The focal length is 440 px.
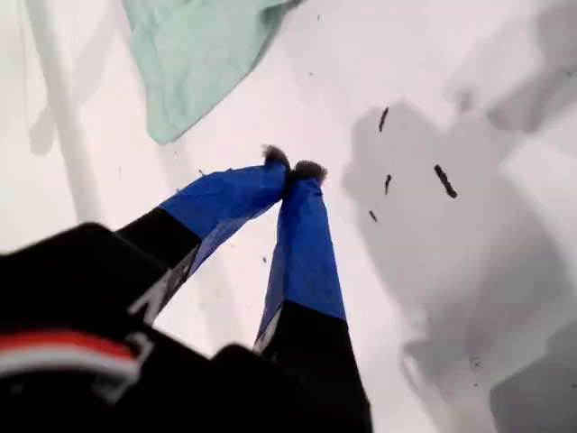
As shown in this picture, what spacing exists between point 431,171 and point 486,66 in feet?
0.153

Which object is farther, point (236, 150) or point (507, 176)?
point (236, 150)

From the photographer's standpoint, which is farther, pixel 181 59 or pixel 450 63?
pixel 181 59

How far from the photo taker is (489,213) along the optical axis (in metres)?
0.182

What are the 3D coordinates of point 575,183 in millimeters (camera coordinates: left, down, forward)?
(-105, -12, 161)

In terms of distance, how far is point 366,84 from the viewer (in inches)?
8.45

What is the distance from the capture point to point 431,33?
0.622ft

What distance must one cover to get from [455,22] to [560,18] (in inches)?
1.51

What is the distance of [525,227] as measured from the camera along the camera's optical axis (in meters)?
0.174

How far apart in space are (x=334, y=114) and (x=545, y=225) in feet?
0.361

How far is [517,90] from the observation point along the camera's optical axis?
0.557ft

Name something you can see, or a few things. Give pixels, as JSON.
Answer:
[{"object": "shirt", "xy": [194, 54]}]

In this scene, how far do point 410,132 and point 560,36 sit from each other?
6.5 centimetres

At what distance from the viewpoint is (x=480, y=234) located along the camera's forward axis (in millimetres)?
185

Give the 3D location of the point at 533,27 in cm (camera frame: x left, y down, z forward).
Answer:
(-9.1, -6.9, 16.3)

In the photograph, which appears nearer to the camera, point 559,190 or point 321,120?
point 559,190

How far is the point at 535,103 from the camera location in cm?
16.6

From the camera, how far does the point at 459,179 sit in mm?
189
